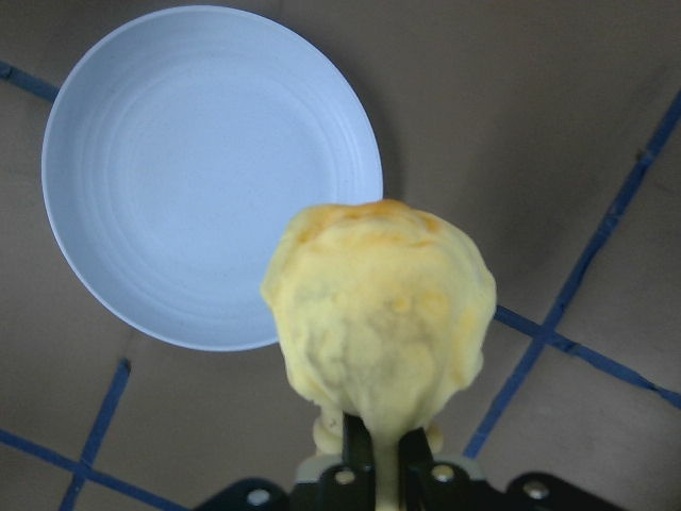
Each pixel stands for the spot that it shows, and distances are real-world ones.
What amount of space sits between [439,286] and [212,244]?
0.21 metres

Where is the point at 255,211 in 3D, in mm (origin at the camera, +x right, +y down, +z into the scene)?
(-55, -28, 314)

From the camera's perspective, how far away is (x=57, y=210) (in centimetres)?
29.4

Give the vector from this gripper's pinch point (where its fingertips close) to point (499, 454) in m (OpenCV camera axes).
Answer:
(0.100, 0.084, 0.193)

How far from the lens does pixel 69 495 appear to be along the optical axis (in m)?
0.36

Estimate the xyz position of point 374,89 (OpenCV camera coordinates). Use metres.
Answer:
(0.019, -0.101, 0.301)

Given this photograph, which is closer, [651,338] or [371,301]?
[371,301]

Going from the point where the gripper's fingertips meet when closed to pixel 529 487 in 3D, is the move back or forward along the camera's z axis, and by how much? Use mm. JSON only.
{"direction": "back", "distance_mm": 55}

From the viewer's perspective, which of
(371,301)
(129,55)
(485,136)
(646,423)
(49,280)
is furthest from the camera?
(646,423)

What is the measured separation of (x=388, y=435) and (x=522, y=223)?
220 millimetres

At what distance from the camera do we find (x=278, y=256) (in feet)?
0.55

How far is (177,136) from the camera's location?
0.30 m

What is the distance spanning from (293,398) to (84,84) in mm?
236

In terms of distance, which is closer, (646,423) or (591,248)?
(591,248)

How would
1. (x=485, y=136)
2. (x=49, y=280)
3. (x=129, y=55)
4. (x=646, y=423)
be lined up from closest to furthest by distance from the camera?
(x=129, y=55) → (x=485, y=136) → (x=49, y=280) → (x=646, y=423)

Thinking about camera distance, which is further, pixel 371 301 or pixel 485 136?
pixel 485 136

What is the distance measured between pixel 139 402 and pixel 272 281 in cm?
23.7

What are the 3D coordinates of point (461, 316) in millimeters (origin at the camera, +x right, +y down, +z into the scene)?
(36, 19, 150)

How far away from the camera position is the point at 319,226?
0.16 metres

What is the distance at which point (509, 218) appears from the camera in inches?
12.52

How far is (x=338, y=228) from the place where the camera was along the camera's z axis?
0.513 feet

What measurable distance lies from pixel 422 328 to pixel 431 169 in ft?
0.61

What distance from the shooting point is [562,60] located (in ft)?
0.98

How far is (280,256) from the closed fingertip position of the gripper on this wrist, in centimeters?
6.6

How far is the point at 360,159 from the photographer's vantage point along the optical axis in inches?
11.81

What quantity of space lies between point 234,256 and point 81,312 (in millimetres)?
112

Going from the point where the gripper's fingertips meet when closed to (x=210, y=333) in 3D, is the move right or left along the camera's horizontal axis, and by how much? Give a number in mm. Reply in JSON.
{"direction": "left", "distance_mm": 96}
